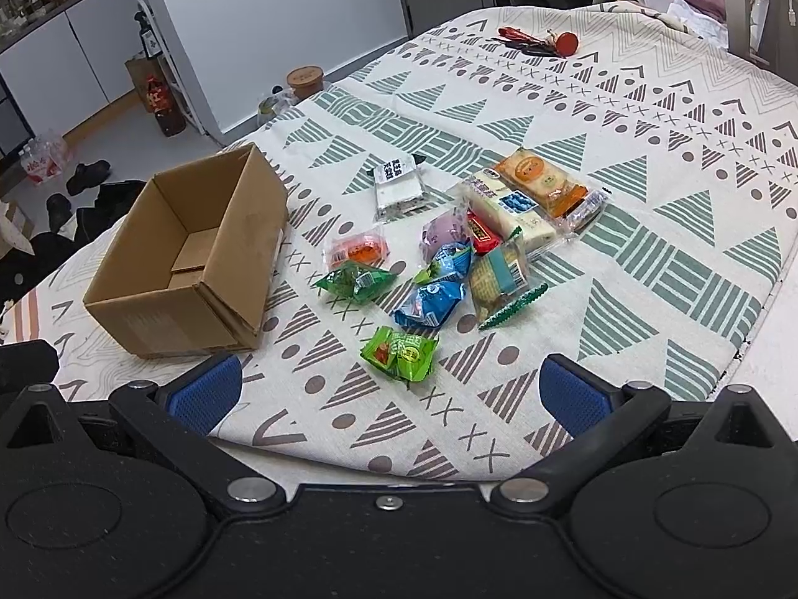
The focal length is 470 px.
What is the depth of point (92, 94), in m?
2.106
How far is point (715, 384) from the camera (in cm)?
26.9
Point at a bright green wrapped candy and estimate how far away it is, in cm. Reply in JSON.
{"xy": [399, 353], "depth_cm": 31.9}
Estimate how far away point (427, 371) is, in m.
0.316
